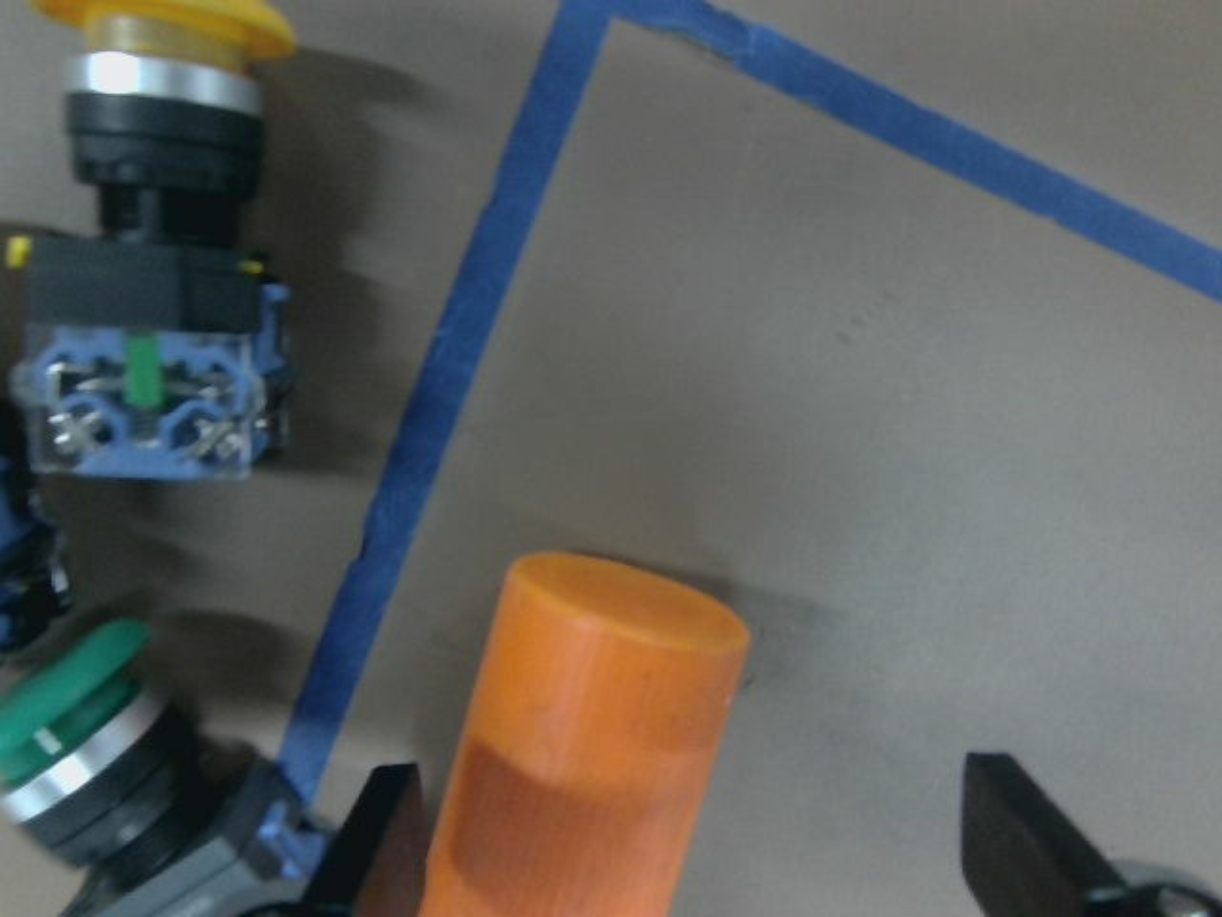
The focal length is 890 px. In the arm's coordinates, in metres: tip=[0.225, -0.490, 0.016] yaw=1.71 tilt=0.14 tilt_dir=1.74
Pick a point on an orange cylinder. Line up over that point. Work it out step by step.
Orange cylinder: at (581, 738)
Going straight down, the gripper lands at: (684, 779)
Offset right in the picture ~ -0.019 m
Offset up in the picture ~ 0.013 m
Picture right, in the arm's axes = (cos(yaw), sin(yaw)) = (cos(1.71), sin(1.71)) = (-0.139, 0.990)
Picture up, in the arm's axes = (-sin(yaw), cos(yaw)) = (-0.990, -0.139)
Move = offset right * picture right + offset up * picture up = -0.019 * (-0.139, 0.990) + 0.013 * (-0.990, -0.139) = (-0.010, -0.021) m
Goal = tip + move = (0.225, -0.490) + (-0.010, -0.021) = (0.215, -0.511) m
Length of the move = sqrt((-0.010)**2 + (-0.021)**2) = 0.023 m
Lined up before the move (within 0.02 m)? 0.023 >= 0.02, so no
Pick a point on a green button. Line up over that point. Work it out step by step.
Green button: at (79, 738)
Going straight down, the gripper lands at: (684, 779)
Offset right in the picture ~ -0.102 m
Offset up in the picture ~ 0.015 m
Picture right, in the arm's axes = (cos(yaw), sin(yaw)) = (cos(1.71), sin(1.71)) = (-0.139, 0.990)
Picture up, in the arm's axes = (-sin(yaw), cos(yaw)) = (-0.990, -0.139)
Move = offset right * picture right + offset up * picture up = -0.102 * (-0.139, 0.990) + 0.015 * (-0.990, -0.139) = (-0.001, -0.103) m
Goal = tip + move = (0.225, -0.490) + (-0.001, -0.103) = (0.224, -0.593) m
Length of the move = sqrt((-0.001)**2 + (-0.103)**2) = 0.103 m
Lined up before the move (within 0.02 m)? 0.103 >= 0.02, so no
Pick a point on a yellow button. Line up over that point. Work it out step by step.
Yellow button: at (155, 232)
Going straight down, the gripper lands at: (684, 779)
Offset right in the picture ~ -0.086 m
Offset up in the picture ~ 0.098 m
Picture right, in the arm's axes = (cos(yaw), sin(yaw)) = (cos(1.71), sin(1.71)) = (-0.139, 0.990)
Picture up, in the arm's axes = (-sin(yaw), cos(yaw)) = (-0.990, -0.139)
Move = offset right * picture right + offset up * picture up = -0.086 * (-0.139, 0.990) + 0.098 * (-0.990, -0.139) = (-0.085, -0.099) m
Goal = tip + move = (0.225, -0.490) + (-0.085, -0.099) = (0.140, -0.589) m
Length of the move = sqrt((-0.085)**2 + (-0.099)**2) = 0.130 m
Lined up before the move (within 0.02 m)? 0.130 >= 0.02, so no
